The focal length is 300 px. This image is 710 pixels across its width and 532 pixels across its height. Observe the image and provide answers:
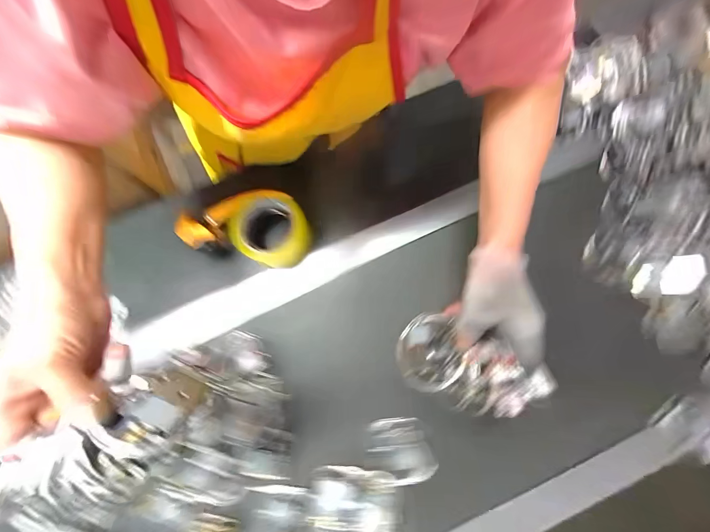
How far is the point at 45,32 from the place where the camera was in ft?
0.53

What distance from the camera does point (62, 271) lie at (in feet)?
0.79

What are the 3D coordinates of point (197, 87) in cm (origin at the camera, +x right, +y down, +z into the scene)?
(-10.9, -12.4, 20.8)

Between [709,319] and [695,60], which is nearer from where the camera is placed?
[709,319]

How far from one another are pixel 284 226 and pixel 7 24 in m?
0.30

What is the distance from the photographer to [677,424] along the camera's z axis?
0.42 meters

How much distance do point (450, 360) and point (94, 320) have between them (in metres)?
0.33

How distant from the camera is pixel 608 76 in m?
0.47

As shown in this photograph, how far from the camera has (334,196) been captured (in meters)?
0.56

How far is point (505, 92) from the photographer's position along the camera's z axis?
317 mm

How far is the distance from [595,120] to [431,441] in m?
0.56

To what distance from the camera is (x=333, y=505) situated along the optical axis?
15.56 inches

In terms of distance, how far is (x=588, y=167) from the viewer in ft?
1.62

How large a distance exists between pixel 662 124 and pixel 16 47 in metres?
0.71

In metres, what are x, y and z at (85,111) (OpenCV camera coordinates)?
(-0.202, -0.116, 0.225)

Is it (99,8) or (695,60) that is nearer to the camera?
(99,8)

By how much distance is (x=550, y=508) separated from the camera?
1.367ft

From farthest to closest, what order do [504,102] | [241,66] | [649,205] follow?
[649,205] > [504,102] > [241,66]

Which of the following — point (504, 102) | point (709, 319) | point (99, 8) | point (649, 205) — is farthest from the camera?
point (649, 205)

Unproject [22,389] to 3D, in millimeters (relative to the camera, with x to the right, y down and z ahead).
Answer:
(-237, 87, 213)

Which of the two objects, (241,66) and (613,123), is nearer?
(241,66)

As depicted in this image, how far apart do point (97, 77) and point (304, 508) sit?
0.50 m

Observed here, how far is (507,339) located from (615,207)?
35.5cm
